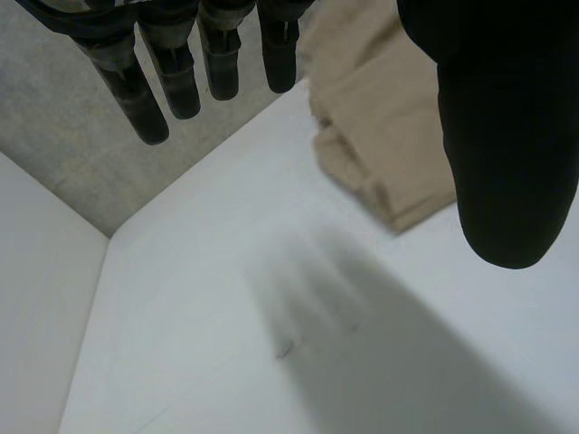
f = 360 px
<question>What's the distance from my viewpoint to the spot at (380, 299)? Tell me briefly.</question>
<answer>The depth at the spot at (380, 299) is 23.9 cm.</answer>
<question>Let me know the depth of the spot at (239, 120). Tell me briefly.</question>
<answer>The depth at the spot at (239, 120) is 74.1 cm.</answer>
<question>The spot at (320, 179) or the spot at (113, 297): which one is farther away from the camera? Answer in a sentence.</question>
<answer>When the spot at (320, 179) and the spot at (113, 297) are compared by camera distance, the farther is the spot at (113, 297).</answer>
